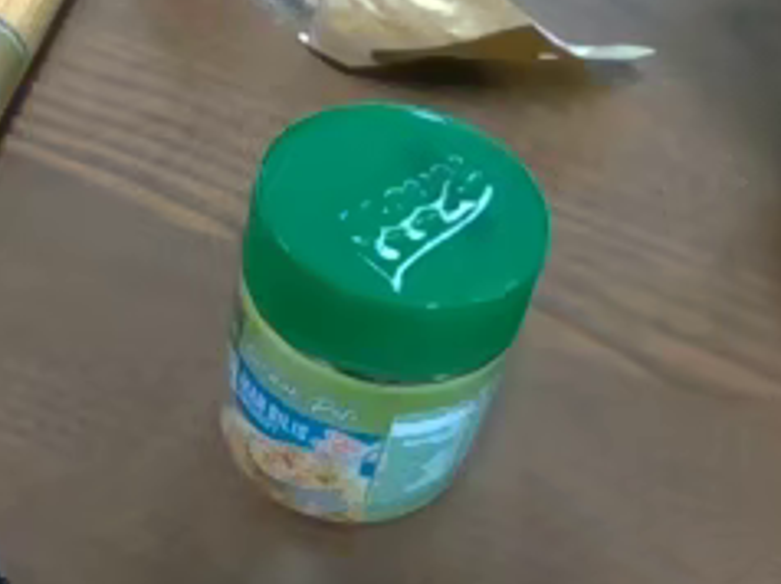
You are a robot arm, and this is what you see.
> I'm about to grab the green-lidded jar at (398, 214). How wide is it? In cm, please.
5.8 cm
